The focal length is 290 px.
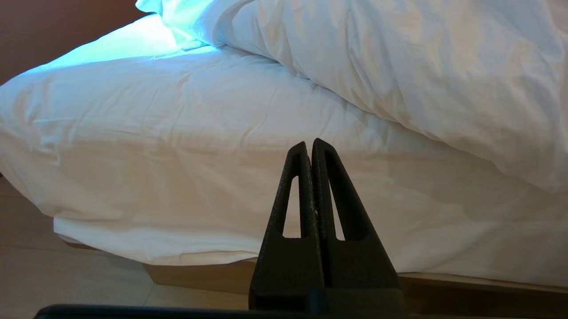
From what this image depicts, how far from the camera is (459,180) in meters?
0.37

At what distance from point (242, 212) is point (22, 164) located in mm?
388

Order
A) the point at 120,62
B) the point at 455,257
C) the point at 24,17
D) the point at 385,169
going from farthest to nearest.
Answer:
the point at 24,17
the point at 120,62
the point at 455,257
the point at 385,169

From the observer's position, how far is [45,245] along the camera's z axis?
907 millimetres

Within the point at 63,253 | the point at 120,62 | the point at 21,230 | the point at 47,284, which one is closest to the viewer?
the point at 120,62

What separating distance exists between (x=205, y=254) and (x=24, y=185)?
1.214 ft

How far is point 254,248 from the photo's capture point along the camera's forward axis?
484mm

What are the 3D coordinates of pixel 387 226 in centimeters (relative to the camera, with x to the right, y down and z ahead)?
(15.0, 9.3, 42.5)

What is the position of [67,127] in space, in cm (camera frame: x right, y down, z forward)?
(-33.9, -5.6, 44.6)

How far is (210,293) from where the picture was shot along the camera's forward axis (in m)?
0.77

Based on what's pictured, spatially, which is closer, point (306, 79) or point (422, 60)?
point (422, 60)

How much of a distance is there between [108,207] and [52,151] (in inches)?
5.10

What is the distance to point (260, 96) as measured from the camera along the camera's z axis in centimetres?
42.1

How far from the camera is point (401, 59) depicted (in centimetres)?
29.5

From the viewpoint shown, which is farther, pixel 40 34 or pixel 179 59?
pixel 40 34

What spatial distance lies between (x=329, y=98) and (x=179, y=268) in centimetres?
57.5

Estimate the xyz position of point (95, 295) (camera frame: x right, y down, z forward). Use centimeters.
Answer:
(-51.7, 36.0, 77.9)

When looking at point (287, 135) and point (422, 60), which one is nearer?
point (422, 60)

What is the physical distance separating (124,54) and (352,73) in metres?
0.47

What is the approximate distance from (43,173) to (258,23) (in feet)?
1.45

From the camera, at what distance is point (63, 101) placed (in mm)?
460

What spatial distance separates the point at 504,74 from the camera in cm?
25.5

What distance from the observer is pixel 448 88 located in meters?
0.27
